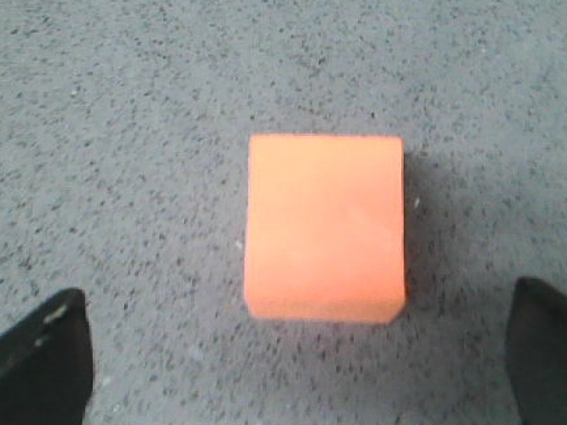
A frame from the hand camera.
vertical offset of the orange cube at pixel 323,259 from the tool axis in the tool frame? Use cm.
down: 4.5
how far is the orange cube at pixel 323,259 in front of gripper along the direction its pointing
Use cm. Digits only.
10.5
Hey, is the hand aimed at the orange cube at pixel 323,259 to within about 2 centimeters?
No.
